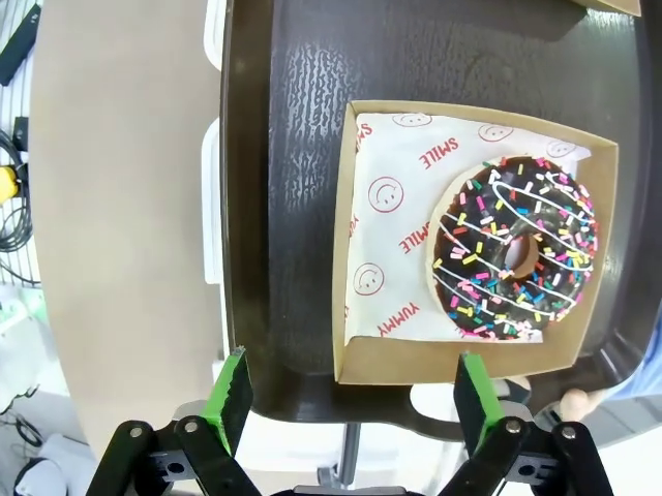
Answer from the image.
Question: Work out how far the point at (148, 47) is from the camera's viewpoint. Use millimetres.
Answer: It's roughly 328mm from the lens.

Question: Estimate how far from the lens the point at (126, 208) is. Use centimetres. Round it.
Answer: The camera is 38cm from the point at (126, 208).

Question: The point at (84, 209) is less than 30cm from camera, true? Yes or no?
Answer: No

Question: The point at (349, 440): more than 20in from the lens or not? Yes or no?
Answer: No

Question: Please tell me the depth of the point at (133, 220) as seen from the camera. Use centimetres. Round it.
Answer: Looks like 38cm.

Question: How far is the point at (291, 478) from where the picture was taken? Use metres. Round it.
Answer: Roughly 0.51m.

